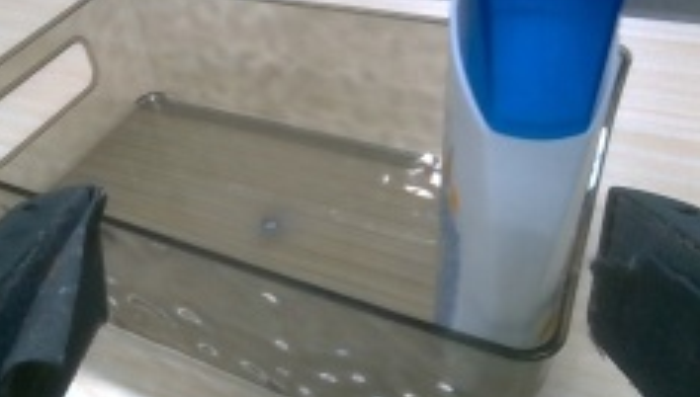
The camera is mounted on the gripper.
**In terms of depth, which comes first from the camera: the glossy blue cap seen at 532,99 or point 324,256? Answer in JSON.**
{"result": "glossy blue cap seen at 532,99"}

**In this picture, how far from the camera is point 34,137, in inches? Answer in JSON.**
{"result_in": 12.3}

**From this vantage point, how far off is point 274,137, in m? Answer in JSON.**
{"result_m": 0.350}

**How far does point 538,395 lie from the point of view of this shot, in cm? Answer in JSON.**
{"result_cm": 17.8}

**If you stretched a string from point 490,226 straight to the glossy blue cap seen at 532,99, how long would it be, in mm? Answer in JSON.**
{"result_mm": 34}

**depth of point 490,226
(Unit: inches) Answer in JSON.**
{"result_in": 5.9}

